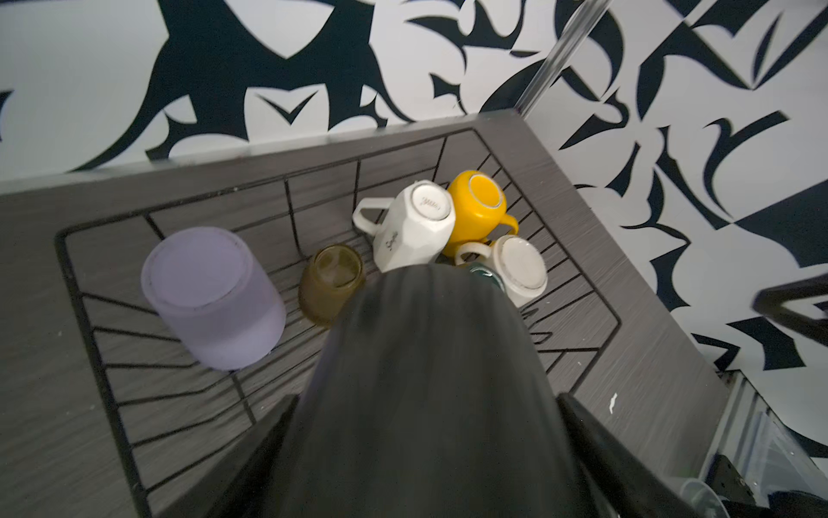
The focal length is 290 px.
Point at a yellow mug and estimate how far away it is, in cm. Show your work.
Position in the image: (478, 197)
Edge pixels: (457, 176), (481, 241)
Size in the image = sqrt((481 - 457)**2 + (241 - 176)**2) = 69 px
Physical size ~ 8.6 cm
Distance = focal length * physical size / size in the image = 290 * 8.6 / 69 = 36.1 cm
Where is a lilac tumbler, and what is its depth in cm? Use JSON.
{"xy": [208, 288], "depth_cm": 18.9}
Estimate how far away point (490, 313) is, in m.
0.089
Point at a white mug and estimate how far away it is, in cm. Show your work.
Position in the image: (510, 256)
Edge pixels: (476, 242), (545, 289)
Size in the image = sqrt((545 - 476)**2 + (289 - 242)**2) = 83 px
Physical size ~ 10.0 cm
Distance = focal length * physical size / size in the image = 290 * 10.0 / 83 = 34.9 cm
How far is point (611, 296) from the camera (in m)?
0.563
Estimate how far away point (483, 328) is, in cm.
8.2
